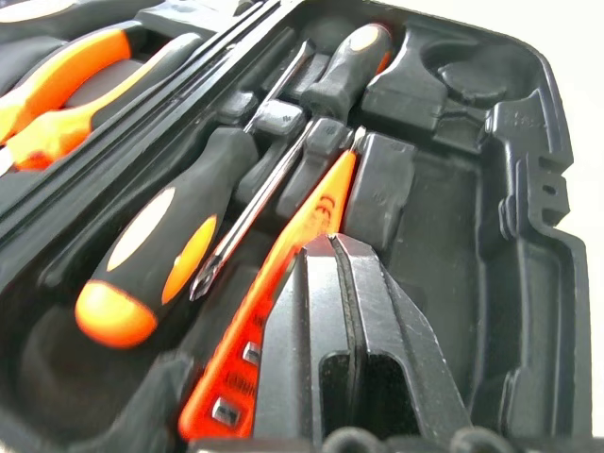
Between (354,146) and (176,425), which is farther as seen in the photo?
(354,146)

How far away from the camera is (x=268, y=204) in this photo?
0.131 m

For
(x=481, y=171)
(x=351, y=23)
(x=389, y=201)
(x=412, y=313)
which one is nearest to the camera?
(x=412, y=313)

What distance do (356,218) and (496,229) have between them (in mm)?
50

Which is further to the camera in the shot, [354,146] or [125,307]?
[354,146]

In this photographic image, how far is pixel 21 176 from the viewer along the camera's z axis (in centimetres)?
11.8

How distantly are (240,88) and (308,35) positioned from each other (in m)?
0.075

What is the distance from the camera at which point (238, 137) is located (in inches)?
5.51

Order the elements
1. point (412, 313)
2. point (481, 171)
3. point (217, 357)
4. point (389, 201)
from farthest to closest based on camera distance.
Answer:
1. point (481, 171)
2. point (389, 201)
3. point (217, 357)
4. point (412, 313)

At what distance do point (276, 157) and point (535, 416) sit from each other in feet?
0.370

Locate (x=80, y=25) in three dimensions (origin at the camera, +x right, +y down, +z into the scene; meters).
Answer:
(-0.110, -0.101, 0.183)

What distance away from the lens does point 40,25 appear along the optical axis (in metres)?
0.176

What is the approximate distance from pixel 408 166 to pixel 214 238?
0.074 meters

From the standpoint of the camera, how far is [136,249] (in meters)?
0.104

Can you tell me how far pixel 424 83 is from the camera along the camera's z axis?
174mm

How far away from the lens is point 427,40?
206 millimetres

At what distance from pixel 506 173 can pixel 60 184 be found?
6.07 inches

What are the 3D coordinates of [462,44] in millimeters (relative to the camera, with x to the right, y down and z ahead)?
(91, -105, 209)

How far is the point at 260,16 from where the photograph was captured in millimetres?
198

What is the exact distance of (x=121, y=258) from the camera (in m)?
0.102

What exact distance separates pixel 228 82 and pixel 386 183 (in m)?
0.084

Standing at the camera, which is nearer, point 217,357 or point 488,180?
point 217,357

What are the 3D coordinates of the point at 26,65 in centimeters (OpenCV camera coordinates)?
(-11.8, -7.0, 15.7)
